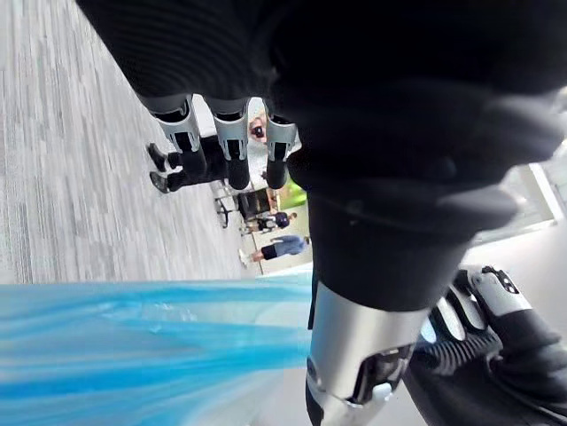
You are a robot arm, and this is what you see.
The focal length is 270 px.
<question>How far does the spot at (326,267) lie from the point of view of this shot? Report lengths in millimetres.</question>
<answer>That's 72 millimetres.</answer>
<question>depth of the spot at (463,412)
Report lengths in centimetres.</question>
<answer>About 15.4 centimetres from the camera.</answer>
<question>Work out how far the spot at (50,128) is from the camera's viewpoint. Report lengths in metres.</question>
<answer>Depth: 1.120 metres.</answer>
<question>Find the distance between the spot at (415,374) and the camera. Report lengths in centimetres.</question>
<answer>Looks like 16.2 centimetres.</answer>
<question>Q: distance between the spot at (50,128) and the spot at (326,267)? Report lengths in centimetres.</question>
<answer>roughly 151.0 centimetres</answer>
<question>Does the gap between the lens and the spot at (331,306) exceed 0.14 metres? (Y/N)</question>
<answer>N</answer>
